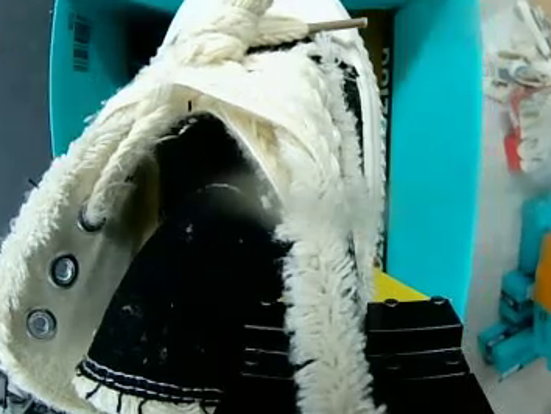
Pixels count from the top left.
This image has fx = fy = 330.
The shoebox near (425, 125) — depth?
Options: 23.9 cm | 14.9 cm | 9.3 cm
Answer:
23.9 cm
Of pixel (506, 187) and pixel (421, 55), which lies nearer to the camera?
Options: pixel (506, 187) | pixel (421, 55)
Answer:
pixel (421, 55)
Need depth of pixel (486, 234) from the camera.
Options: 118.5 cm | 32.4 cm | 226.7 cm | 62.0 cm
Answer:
118.5 cm
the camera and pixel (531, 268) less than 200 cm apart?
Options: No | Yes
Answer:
Yes
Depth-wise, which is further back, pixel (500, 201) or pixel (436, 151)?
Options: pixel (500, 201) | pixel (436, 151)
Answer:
pixel (500, 201)
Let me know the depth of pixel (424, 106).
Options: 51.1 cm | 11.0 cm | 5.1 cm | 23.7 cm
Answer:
23.7 cm
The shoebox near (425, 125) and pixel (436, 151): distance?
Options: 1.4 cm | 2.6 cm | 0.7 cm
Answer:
2.6 cm
